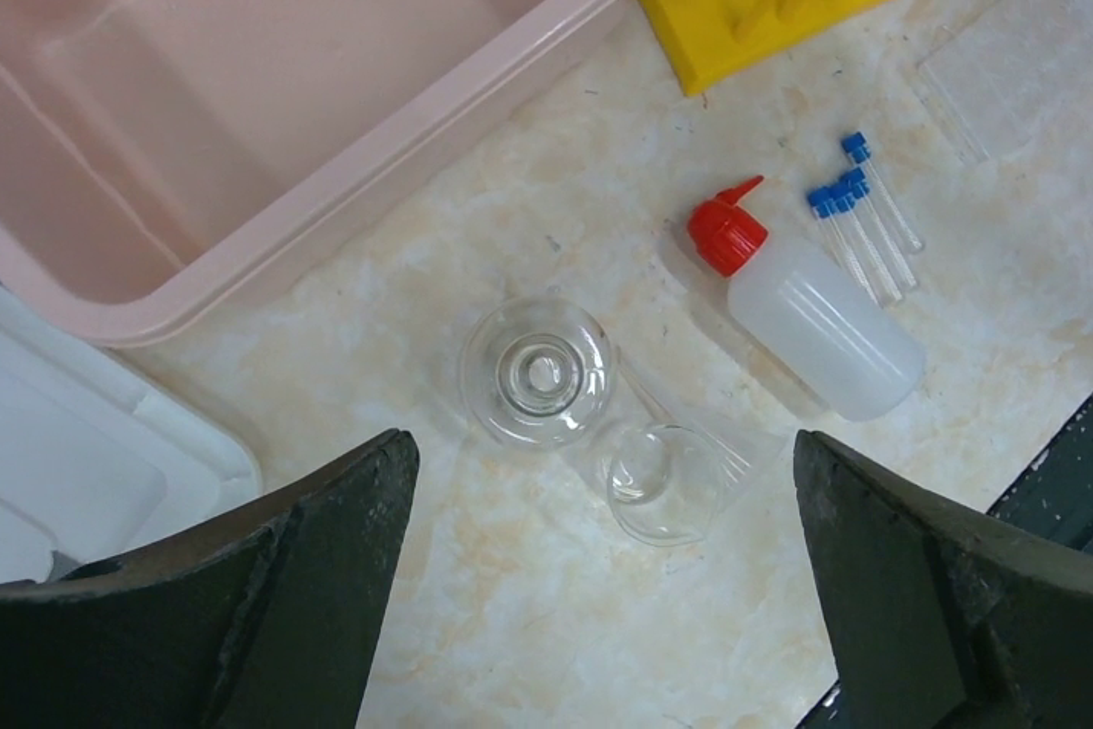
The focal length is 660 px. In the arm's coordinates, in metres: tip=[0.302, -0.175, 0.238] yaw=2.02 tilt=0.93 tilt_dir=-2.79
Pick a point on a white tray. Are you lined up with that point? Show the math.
White tray: pixel (35, 469)
Going straight down, the gripper lands at: (556, 421)
Error right in the picture ≈ -0.255 m
Error up in the picture ≈ -0.026 m
Picture right, in the arm's axes = (cos(yaw), sin(yaw)) = (cos(2.02), sin(2.02)) = (-0.434, 0.901)
Picture up, in the arm's axes = (-sin(yaw), cos(yaw)) = (-0.901, -0.434)
Move = error right × picture right + error up × picture up = -0.255 × (-0.434, 0.901) + (-0.026) × (-0.901, -0.434) = (0.134, -0.218) m
New position = tip + move = (0.302, -0.175) + (0.134, -0.218) = (0.436, -0.393) m
Length of the move = √(0.134² + (-0.218)²) = 0.256 m
Lined up (within 0.02 m)? 0.256 ≥ 0.02, so no
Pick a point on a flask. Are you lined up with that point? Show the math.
Flask: pixel (537, 370)
Going straight down, the gripper lands at: (556, 421)
Error right in the picture ≈ -0.011 m
Error up in the picture ≈ 0.024 m
Picture right, in the arm's axes = (cos(yaw), sin(yaw)) = (cos(2.02), sin(2.02)) = (-0.434, 0.901)
Picture up, in the arm's axes = (-sin(yaw), cos(yaw)) = (-0.901, -0.434)
Move = error right × picture right + error up × picture up = -0.011 × (-0.434, 0.901) + 0.024 × (-0.901, -0.434) = (-0.017, -0.020) m
New position = tip + move = (0.302, -0.175) + (-0.017, -0.020) = (0.285, -0.195) m
Length of the move = √((-0.017)² + (-0.020)²) = 0.026 m
Lined up (within 0.02 m)? 0.026 ≥ 0.02, so no
